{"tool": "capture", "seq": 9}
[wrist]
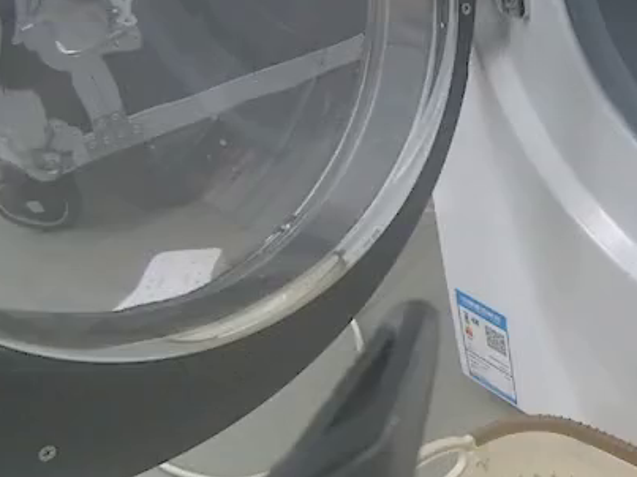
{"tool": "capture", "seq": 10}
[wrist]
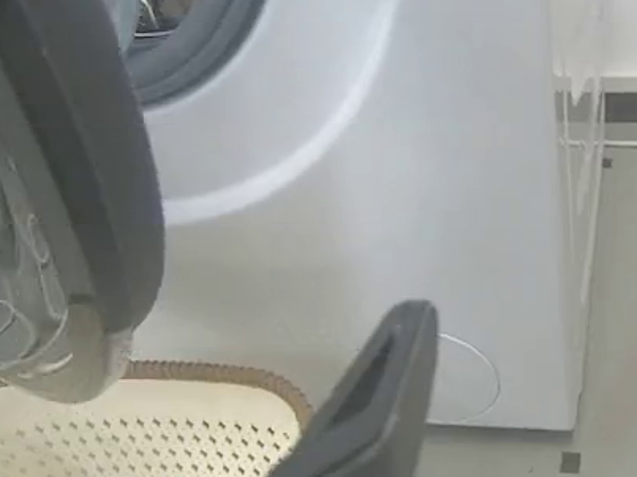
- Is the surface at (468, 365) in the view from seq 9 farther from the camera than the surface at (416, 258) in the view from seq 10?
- yes
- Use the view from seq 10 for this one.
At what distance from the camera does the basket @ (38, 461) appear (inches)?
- roughly 26.0 inches
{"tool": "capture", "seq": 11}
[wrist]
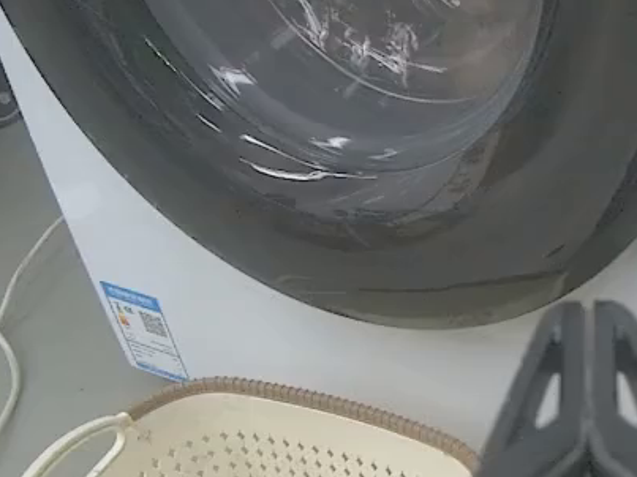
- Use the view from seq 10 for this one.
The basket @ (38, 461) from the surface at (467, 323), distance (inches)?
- roughly 13.6 inches
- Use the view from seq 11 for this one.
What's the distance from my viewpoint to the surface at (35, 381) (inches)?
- roughly 36.2 inches
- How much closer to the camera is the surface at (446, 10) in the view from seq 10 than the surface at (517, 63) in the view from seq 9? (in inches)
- 5.1 inches
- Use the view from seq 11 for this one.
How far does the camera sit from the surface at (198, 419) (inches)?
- roughly 25.4 inches
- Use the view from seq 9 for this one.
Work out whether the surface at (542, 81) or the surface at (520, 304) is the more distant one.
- the surface at (520, 304)
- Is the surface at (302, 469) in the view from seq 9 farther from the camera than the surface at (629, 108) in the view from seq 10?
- no
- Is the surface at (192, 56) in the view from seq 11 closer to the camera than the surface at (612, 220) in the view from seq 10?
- yes
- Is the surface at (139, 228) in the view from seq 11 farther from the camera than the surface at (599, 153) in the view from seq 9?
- yes
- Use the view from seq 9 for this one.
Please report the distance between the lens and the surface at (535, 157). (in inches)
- roughly 21.1 inches
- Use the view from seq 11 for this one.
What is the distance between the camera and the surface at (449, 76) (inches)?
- roughly 19.1 inches
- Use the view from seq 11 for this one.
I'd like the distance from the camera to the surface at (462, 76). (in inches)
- roughly 18.9 inches
